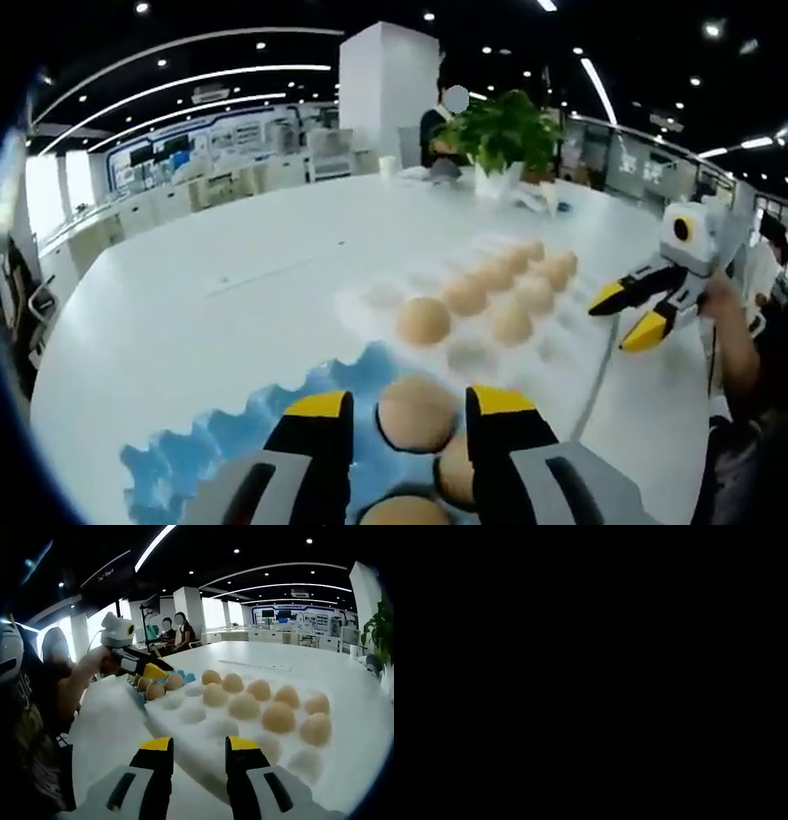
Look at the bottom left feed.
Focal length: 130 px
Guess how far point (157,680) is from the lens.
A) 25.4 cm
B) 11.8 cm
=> A) 25.4 cm
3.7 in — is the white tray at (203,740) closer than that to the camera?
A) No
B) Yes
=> A) No
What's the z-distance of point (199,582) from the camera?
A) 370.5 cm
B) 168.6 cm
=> A) 370.5 cm
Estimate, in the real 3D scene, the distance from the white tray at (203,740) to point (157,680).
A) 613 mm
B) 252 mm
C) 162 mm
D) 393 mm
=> C) 162 mm
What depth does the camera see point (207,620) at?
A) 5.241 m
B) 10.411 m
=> A) 5.241 m
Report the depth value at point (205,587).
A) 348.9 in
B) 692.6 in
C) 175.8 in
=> C) 175.8 in
